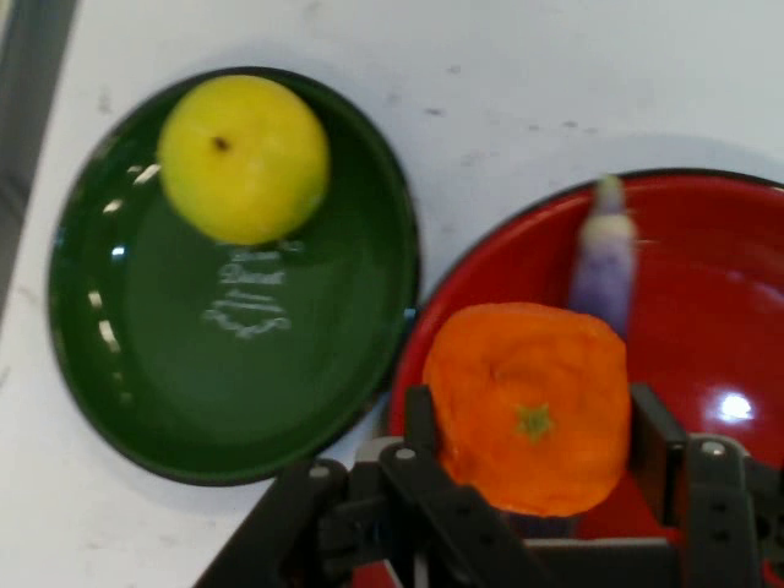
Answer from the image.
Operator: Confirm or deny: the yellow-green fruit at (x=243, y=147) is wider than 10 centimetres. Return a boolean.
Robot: false
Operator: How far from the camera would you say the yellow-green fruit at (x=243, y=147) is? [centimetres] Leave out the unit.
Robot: 35.4
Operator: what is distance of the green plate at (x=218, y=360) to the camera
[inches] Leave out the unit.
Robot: 16.6
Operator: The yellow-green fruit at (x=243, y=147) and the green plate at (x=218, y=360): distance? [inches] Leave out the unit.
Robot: 5.2
